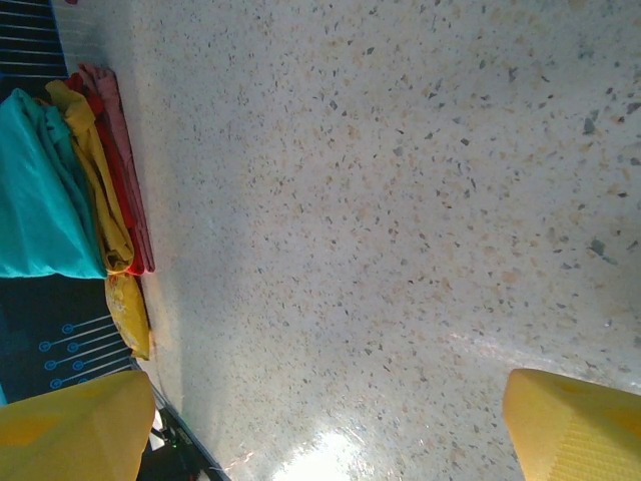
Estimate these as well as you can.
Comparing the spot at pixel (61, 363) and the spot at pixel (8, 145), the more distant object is the spot at pixel (61, 363).
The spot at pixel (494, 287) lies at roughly 12.8 cm from the camera.
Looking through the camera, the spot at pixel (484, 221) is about 12.6 cm away.
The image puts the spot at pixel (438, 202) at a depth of 13.7 cm.
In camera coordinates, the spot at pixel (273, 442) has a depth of 30.0 cm.
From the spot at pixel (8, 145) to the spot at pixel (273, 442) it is 37.5 cm.
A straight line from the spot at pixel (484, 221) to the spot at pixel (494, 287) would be 2.2 cm long.
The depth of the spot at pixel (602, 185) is 9.8 cm.
